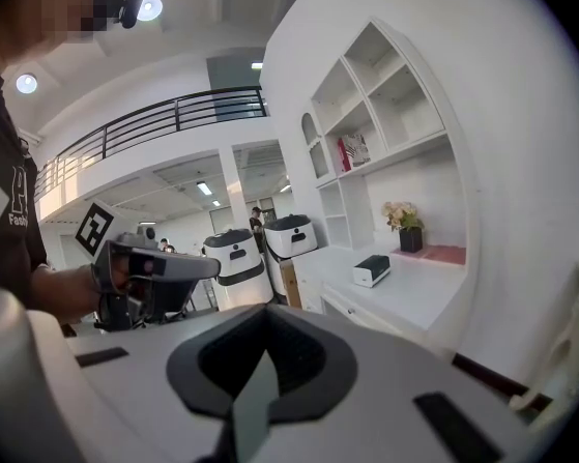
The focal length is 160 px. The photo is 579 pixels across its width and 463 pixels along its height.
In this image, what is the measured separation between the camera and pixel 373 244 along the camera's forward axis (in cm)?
106.9

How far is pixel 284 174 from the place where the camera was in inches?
165.92

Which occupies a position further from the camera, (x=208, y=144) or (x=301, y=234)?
(x=208, y=144)

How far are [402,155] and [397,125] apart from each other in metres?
0.173

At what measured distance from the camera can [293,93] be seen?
1488 millimetres

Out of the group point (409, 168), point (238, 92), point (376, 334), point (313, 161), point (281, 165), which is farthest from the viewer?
point (281, 165)

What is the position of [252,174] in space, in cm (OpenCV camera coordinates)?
(-97.6, -153.0, 394.5)

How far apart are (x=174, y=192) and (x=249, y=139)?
8.362ft

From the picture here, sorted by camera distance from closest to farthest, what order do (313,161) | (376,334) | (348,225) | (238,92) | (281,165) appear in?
(376,334) → (348,225) → (313,161) → (238,92) → (281,165)

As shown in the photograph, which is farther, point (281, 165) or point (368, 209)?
point (281, 165)

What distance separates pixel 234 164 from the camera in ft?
6.988

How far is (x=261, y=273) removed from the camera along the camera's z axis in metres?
1.639

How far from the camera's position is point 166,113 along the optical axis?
181.0 cm

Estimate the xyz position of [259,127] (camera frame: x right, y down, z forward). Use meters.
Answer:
(-0.451, -1.681, 2.222)

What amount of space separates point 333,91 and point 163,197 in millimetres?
4259

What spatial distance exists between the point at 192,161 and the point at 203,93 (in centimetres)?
130.2

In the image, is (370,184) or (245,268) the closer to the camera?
(370,184)

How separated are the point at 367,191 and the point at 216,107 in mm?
2807

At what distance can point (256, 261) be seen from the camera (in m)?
1.584

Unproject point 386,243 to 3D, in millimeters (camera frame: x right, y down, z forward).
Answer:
(673, 85, 1007)

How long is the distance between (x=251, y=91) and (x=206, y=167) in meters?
1.777

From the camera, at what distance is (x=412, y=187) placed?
78.9cm

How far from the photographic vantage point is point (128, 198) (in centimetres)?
259.8
